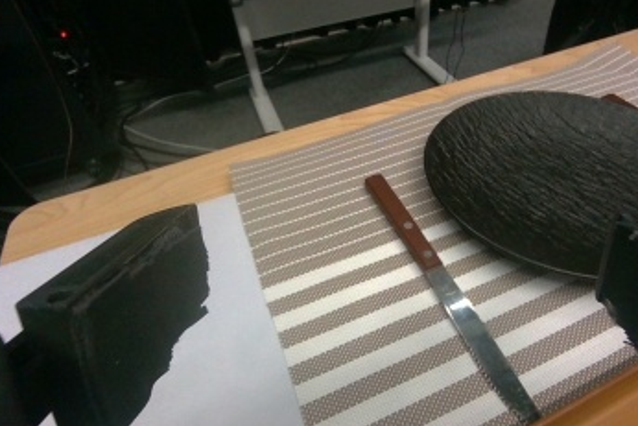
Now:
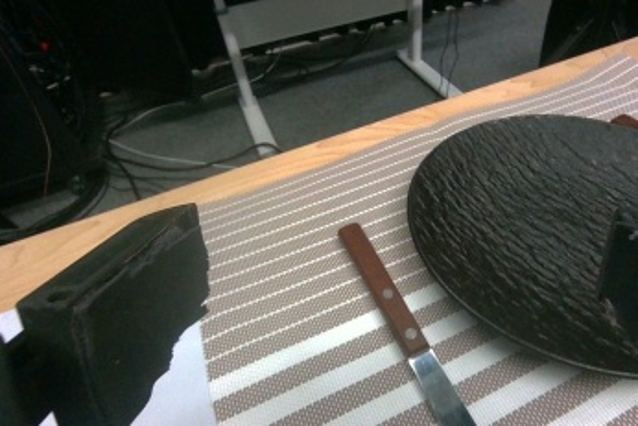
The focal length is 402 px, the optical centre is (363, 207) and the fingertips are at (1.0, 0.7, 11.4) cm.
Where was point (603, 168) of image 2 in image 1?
[590, 135]
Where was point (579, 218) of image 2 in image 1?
[568, 173]
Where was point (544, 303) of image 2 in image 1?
[536, 233]
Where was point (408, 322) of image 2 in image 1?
[425, 246]
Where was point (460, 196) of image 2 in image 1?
[467, 154]
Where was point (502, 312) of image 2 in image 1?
[503, 239]
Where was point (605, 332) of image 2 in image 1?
[583, 253]
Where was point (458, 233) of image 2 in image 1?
[466, 181]
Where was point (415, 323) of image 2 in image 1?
[433, 246]
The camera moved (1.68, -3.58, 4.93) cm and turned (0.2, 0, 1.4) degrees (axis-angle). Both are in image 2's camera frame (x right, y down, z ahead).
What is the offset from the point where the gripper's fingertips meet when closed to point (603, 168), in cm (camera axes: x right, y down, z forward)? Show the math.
Match in image 1: (590, 135)
Lens distortion: small
Without the rotation = (590, 135) rotated by (-0.2, 0, -1.4) degrees = (588, 131)
Parallax in y = 131 − 168 = -37 px
Pixels from centre = 131 − 207 = -76 px
Depth = (focal length × move down − pixels from centre × move ahead) / parallax = (402 × (-3.58) − (-76) × 4.93) / (-37) = (-1439.16 − (-374.68)) / (-37) = -1064.48 / (-37) = 28.8 cm
Right of the camera ≈ 17.4 cm
Down from the camera ≈ -2.8 cm
Offset = (right, down, depth) − fingertips = (17.4, -2.8, 28.8) − (1.0, 0.7, 11.4) = (16.4, -3.5, 17.4) cm
Is that point where the fingertips would close? no
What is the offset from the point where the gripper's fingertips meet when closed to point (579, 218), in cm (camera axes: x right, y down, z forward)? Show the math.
Match in image 1: (568, 173)
Lens distortion: small
Without the rotation = (568, 173) rotated by (-0.2, 0, -1.4) degrees = (567, 169)
Parallax in y = 169 − 218 = -49 px
Pixels from centre = 169 − 207 = -38 px
Depth = (focal length × move down − pixels from centre × move ahead) / parallax = (402 × (-3.58) − (-38) × 4.93) / (-49) = (-1439.16 − (-187.34)) / (-49) = -1251.82 / (-49) = 25.5 cm
Right of the camera = (x − centre x) × depth / focal length = (579 − 363) × 25.5 / 402 = 13.7 cm
Down from the camera = (y − centre y) × depth / focal length = (218 − 207) × 25.5 / 402 = 0.7 cm
Offset = (right, down, depth) − fingertips = (13.7, 0.7, 25.5) − (1.0, 0.7, 11.4) = (12.7, 0.0, 14.1) cm
Is that point where the fingertips would close? no
